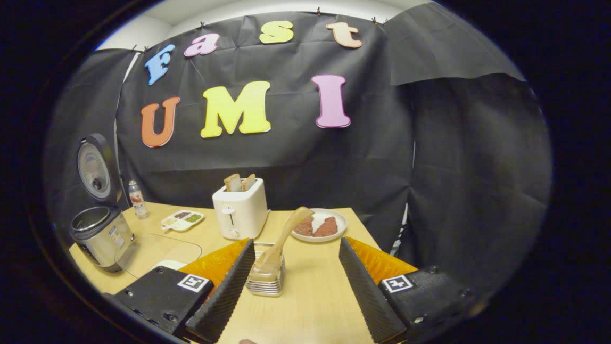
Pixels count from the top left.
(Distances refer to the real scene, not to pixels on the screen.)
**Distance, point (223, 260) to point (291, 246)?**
about 37.6 cm

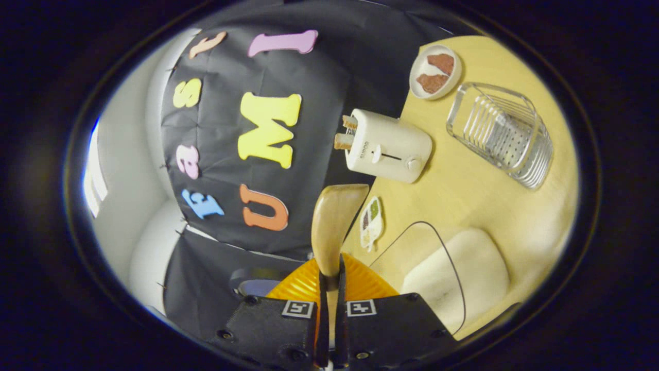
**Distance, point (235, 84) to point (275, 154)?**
about 43.6 cm

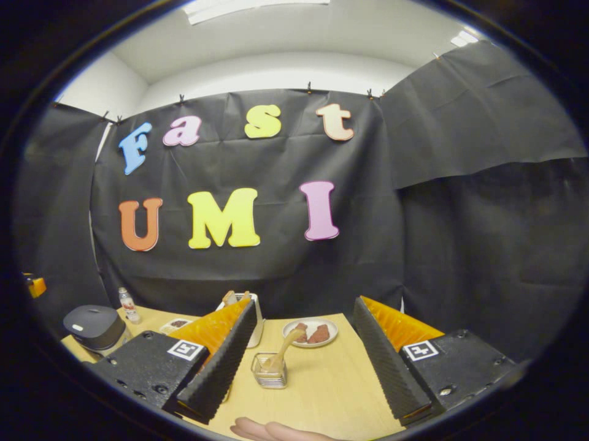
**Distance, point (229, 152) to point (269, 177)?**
about 25.2 cm

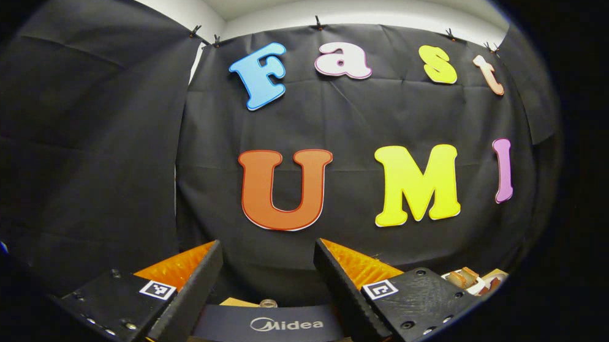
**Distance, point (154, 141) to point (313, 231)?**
about 64.4 cm

